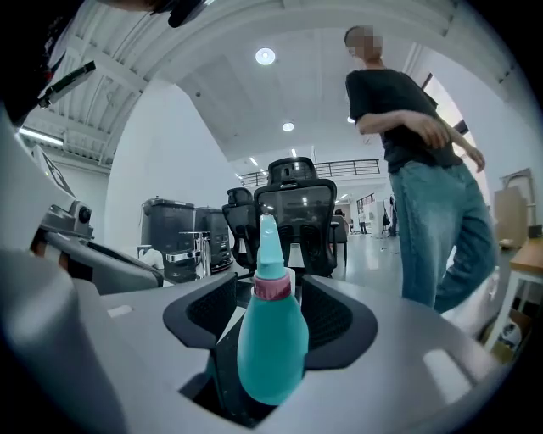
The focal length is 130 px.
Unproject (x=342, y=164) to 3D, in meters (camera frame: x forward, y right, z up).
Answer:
(5.624, 3.526, 2.480)

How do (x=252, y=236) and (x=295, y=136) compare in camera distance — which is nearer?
(x=252, y=236)

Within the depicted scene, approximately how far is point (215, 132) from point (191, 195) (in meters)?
5.532

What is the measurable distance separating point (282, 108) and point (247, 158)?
3.328 m

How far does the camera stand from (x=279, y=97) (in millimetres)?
3860

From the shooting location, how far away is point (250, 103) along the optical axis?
4.159 metres

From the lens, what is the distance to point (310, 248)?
2.617 feet

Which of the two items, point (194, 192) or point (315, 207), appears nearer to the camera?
point (315, 207)

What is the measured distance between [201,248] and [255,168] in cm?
690.5

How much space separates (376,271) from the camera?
4.687ft

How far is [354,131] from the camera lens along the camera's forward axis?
4739mm

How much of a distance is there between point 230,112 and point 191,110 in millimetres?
3204

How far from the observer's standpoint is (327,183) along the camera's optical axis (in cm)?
66.1

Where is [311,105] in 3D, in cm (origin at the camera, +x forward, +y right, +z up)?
(400.7, 160.0, 426.1)

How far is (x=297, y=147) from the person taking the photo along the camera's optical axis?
19.860 feet

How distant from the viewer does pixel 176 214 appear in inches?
48.75

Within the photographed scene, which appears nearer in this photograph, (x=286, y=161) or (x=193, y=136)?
(x=286, y=161)

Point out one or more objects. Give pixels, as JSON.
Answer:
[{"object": "bottle", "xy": [273, 339]}, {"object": "person", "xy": [425, 196]}]
